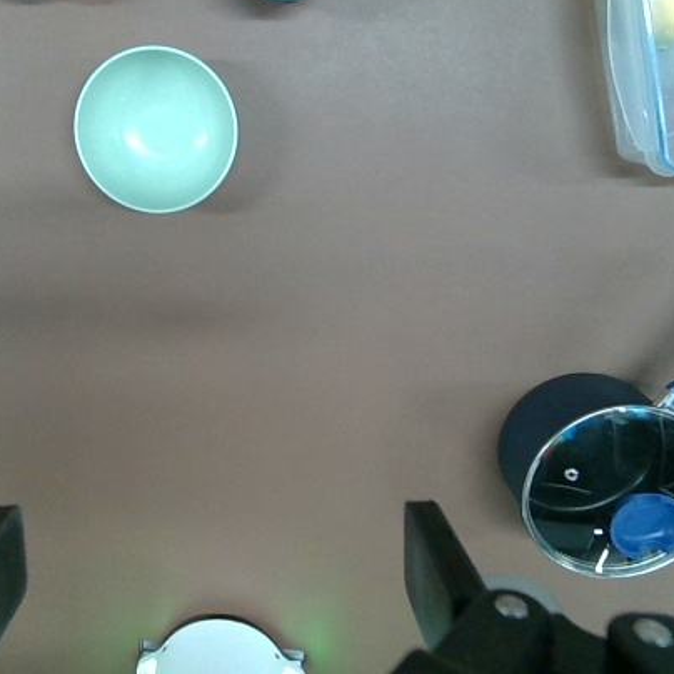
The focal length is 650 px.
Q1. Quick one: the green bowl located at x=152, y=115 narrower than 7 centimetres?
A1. Nope.

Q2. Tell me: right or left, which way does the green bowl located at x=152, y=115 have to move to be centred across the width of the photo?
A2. Right.

